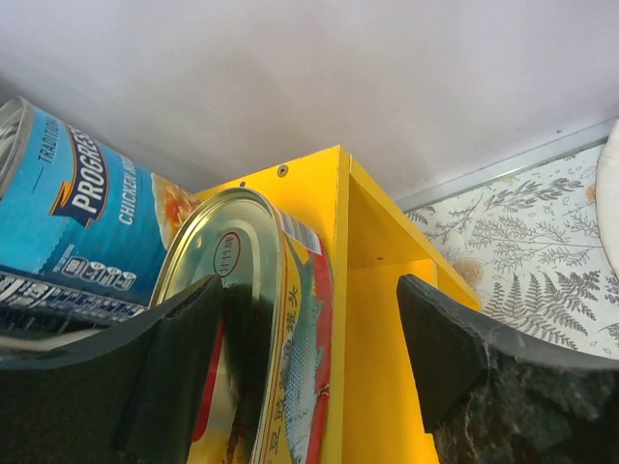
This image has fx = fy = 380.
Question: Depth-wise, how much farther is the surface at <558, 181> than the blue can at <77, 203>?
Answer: approx. 12.4 inches

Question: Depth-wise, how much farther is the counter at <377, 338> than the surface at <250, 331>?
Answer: approx. 6.7 inches

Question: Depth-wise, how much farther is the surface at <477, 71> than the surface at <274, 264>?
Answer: approx. 9.8 inches

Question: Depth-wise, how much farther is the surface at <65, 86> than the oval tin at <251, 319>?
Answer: approx. 9.1 inches

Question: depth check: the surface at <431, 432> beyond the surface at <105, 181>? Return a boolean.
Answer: false

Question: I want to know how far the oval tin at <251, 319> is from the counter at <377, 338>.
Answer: approx. 7.6 inches

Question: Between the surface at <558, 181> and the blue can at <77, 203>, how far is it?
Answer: approx. 19.9 inches

